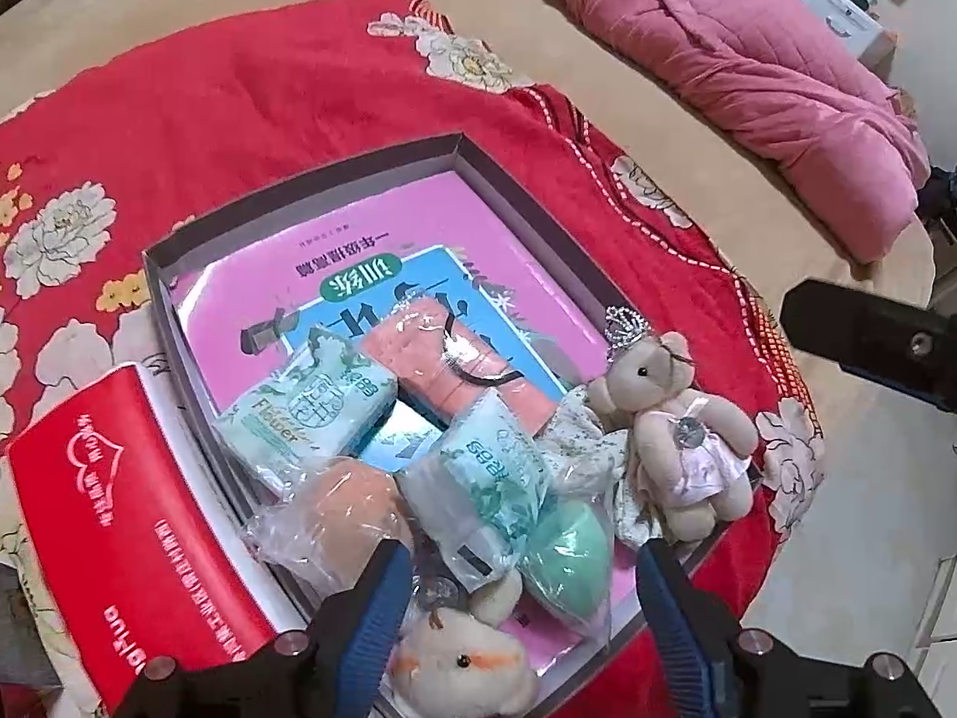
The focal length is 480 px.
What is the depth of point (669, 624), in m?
0.092
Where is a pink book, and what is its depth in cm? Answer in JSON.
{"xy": [408, 248], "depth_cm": 26.8}
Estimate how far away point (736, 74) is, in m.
0.426
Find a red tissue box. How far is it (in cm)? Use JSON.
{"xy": [137, 504], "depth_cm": 10.8}
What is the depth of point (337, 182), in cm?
25.4
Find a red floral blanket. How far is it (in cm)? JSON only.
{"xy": [284, 116], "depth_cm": 28.2}
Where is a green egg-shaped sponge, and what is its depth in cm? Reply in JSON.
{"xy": [572, 559], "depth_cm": 18.7}
